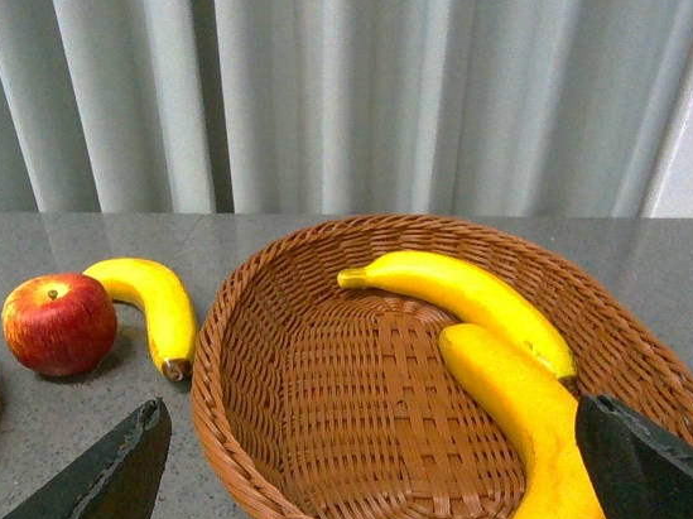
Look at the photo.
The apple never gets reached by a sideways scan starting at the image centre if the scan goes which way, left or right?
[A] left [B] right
B
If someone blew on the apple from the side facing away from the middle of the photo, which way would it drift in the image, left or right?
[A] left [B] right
B
